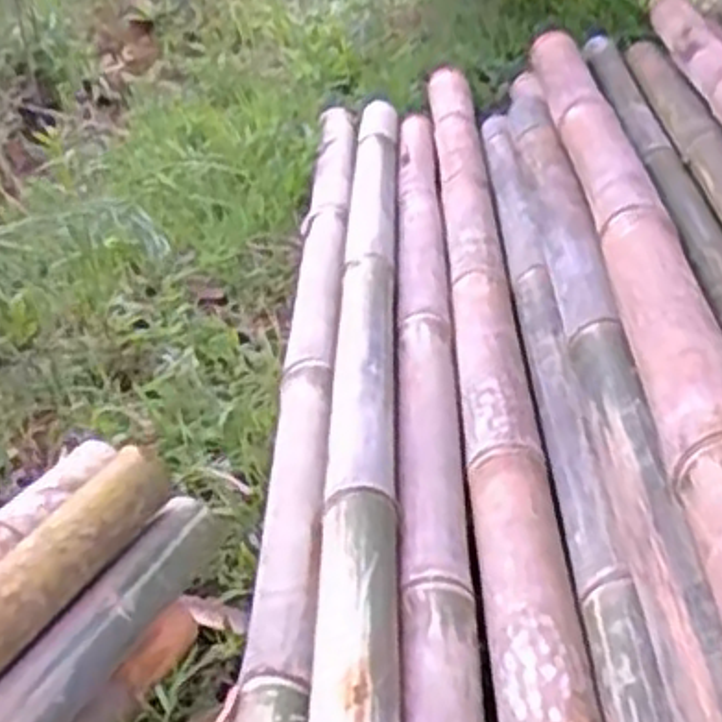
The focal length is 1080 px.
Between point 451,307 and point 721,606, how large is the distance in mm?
755

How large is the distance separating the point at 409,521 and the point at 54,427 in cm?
46.8

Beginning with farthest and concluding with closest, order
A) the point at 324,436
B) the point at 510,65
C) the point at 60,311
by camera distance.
the point at 510,65
the point at 60,311
the point at 324,436

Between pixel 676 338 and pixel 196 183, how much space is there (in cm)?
124.1

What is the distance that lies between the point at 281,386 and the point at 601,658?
1.853 feet

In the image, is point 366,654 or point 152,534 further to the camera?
point 152,534

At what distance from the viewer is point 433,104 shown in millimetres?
2255

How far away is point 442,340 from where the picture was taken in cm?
135.2

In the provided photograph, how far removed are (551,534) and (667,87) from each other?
1.082 m

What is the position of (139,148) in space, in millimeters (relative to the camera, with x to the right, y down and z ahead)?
(-438, -420, 2142)

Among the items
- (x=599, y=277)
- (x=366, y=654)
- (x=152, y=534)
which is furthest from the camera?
(x=599, y=277)

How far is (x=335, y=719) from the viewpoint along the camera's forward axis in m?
0.774

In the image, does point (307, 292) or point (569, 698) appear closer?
point (569, 698)

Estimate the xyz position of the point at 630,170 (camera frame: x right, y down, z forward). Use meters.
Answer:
(0.352, -0.248, 1.397)

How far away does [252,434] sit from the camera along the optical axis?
4.100 feet

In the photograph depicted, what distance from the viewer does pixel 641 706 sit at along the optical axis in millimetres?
804

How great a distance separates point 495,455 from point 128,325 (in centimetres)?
60.7

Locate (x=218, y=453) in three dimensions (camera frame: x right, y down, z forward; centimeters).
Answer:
(-16.2, 10.5, 122.7)

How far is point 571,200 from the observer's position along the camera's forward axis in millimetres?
1536

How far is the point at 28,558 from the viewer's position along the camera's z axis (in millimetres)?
816

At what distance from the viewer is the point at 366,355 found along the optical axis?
123.4 cm

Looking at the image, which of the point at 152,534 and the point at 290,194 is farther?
the point at 290,194

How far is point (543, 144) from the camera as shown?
176.6 cm
